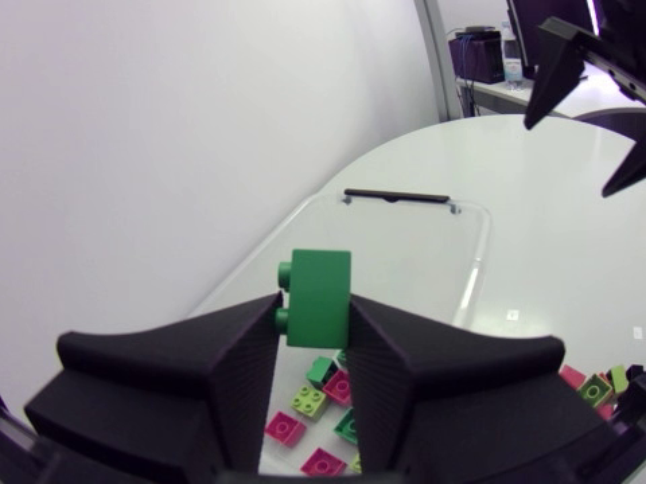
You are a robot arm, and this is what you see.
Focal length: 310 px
<question>Teleop here, how wide is the green duplo brick so I can set the jaws (centimetres)? Tell me briefly.</question>
<answer>Something like 1.9 cm.</answer>
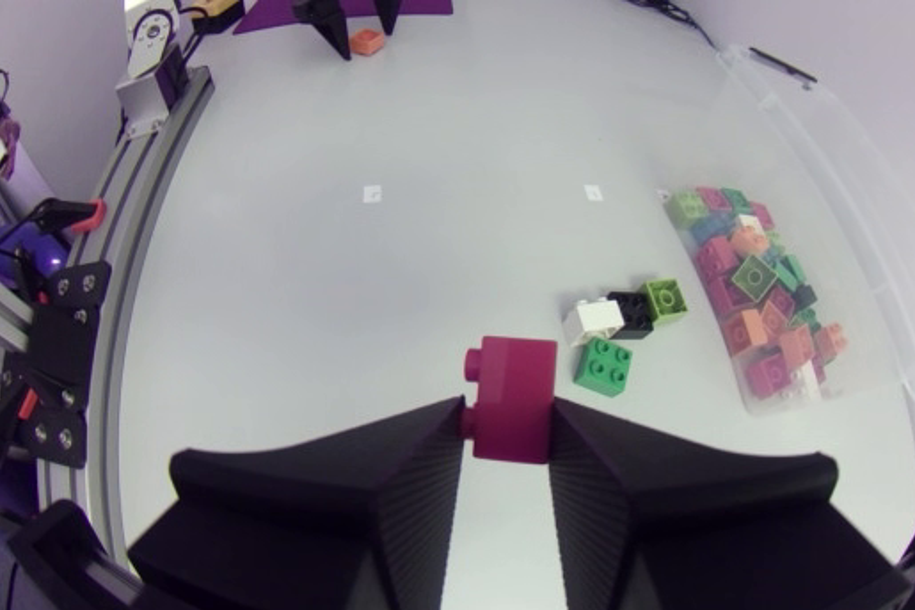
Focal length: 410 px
<question>Teleop here, how wide is the red brick at pixel (x=512, y=395) so I can set the jaws (centimetres)? Tell me briefly.</question>
<answer>Something like 2.0 cm.</answer>
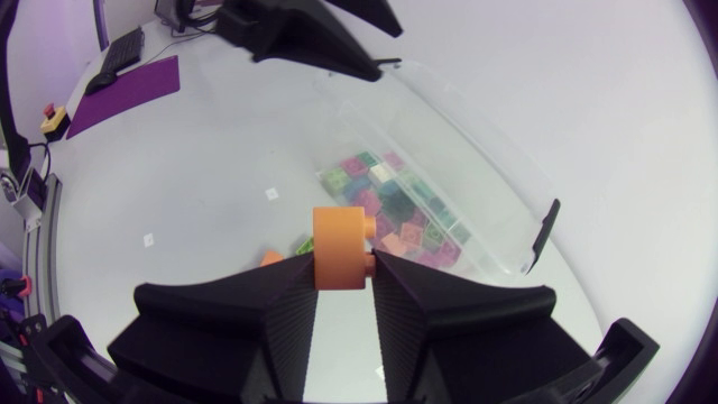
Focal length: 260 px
<question>Teleop here, how wide is the orange brick so I can set the jaws (centimetres)? Tell me briefly.</question>
<answer>Something like 2.0 cm.</answer>
